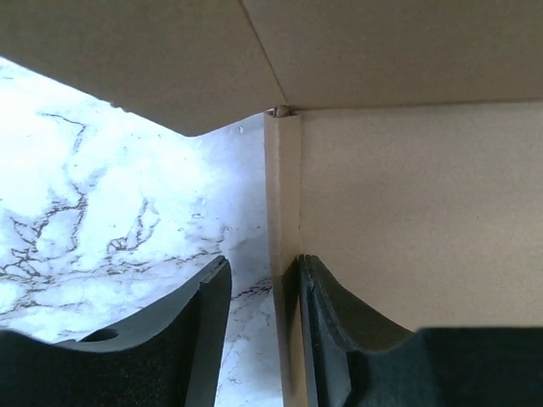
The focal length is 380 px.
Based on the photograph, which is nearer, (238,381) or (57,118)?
(57,118)

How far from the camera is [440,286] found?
0.158m

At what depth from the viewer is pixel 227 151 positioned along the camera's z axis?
14.9 cm

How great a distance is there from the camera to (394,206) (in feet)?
0.494

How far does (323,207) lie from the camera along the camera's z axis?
15.3 cm

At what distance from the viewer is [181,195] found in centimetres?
15.2

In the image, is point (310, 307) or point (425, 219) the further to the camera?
point (425, 219)

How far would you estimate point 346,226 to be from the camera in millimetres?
154

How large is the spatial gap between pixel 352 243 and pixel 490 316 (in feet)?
0.228

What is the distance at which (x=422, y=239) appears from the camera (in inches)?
6.03

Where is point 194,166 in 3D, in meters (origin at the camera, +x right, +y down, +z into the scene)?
(-0.030, -0.014, 0.149)

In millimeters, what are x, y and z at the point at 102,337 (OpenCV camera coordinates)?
(-32, 25, 72)

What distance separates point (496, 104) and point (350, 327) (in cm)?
10.9

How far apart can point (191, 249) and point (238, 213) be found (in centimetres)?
2.5

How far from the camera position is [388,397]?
0.041m

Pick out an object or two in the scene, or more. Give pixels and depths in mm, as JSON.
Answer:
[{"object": "thin upright cardboard wall", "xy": [282, 201], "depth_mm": 146}]

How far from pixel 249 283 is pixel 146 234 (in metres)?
0.046

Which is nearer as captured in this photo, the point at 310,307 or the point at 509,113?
the point at 310,307
